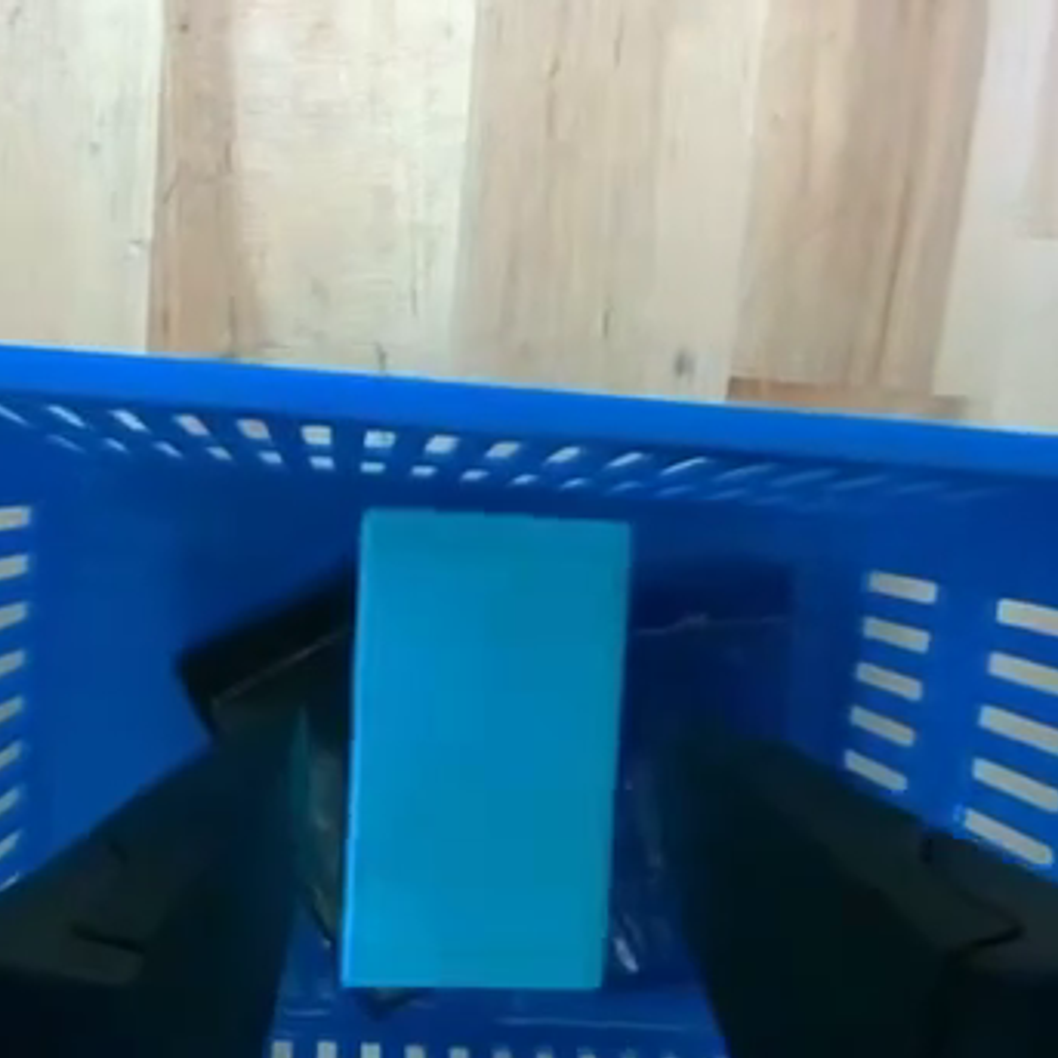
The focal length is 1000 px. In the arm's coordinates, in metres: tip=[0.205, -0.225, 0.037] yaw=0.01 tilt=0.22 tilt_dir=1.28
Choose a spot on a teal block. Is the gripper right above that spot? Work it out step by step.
Teal block: at (491, 590)
Where the gripper would land: (467, 701)
Error right in the image ≈ 0.003 m
Error up in the image ≈ 0.014 m
Image right, in the arm's axes = (cos(yaw), sin(yaw)) = (cos(0.01), sin(0.01)) = (1.000, 0.010)
Image up, in the arm's axes = (-sin(yaw), cos(yaw)) = (-0.010, 1.000)
Move = error right × image right + error up × image up = 0.003 × (1.000, 0.010) + 0.014 × (-0.010, 1.000) = (0.003, 0.014) m
Goal = tip + move = (0.205, -0.225) + (0.003, 0.014) = (0.208, -0.211) m
Length of the move = √(0.003² + 0.014²) = 0.014 m
Lined up (within 0.02 m)? 0.014 < 0.02, so yes
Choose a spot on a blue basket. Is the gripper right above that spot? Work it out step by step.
Blue basket: at (929, 590)
Where the gripper would land: (467, 701)
Error right in the image ≈ 0.069 m
Error up in the image ≈ 0.010 m
Image right, in the arm's axes = (cos(yaw), sin(yaw)) = (cos(0.01), sin(0.01)) = (1.000, 0.010)
Image up, in the arm's axes = (-sin(yaw), cos(yaw)) = (-0.010, 1.000)
Move = error right × image right + error up × image up = 0.069 × (1.000, 0.010) + 0.010 × (-0.010, 1.000) = (0.069, 0.011) m
Goal = tip + move = (0.205, -0.225) + (0.069, 0.011) = (0.274, -0.214) m
Length of the move = √(0.069² + 0.011²) = 0.070 m
Lined up (within 0.02 m)? 0.070 ≥ 0.02, so no
